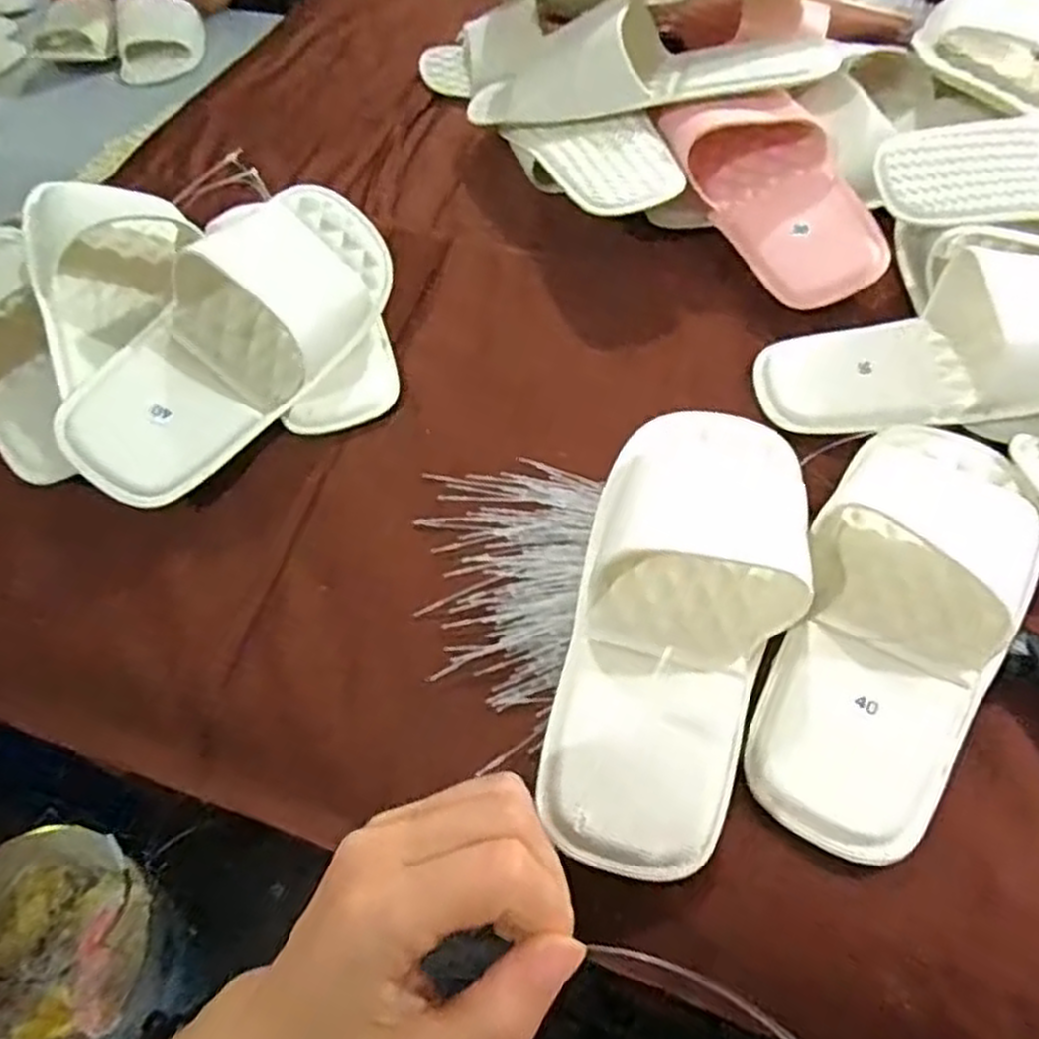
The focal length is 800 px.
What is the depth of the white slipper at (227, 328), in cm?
46.9
